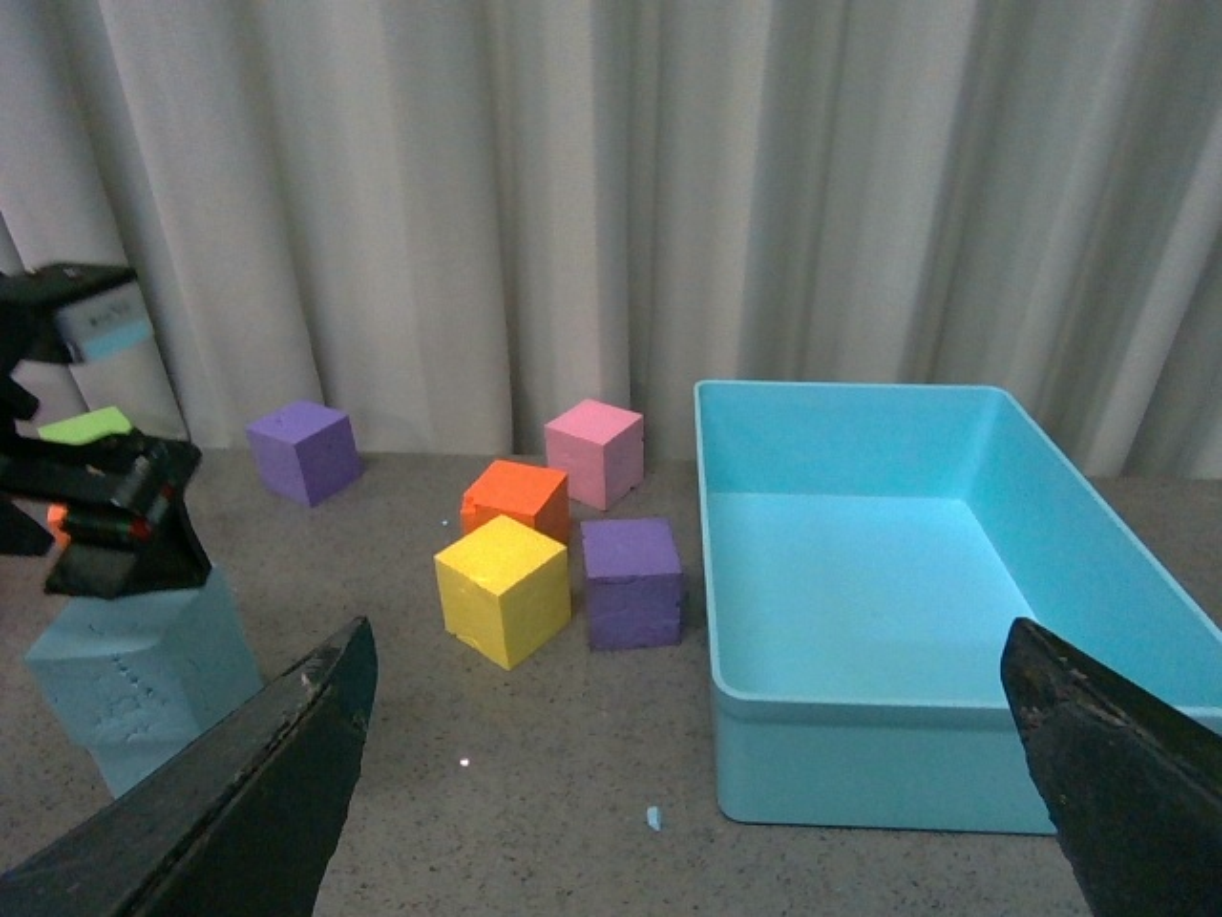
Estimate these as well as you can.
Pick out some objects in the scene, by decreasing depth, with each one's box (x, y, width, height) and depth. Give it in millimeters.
purple cube: [246, 401, 117, 105]; 610 mm
pink cube: [544, 399, 99, 111]; 601 mm
light blue bin: [695, 382, 527, 451]; 570 mm
orange cube: [460, 460, 111, 84]; 530 mm
purple cube: [580, 518, 104, 132]; 456 mm
yellow cube: [435, 516, 136, 155]; 443 mm
light blue cube: [25, 569, 237, 197]; 326 mm

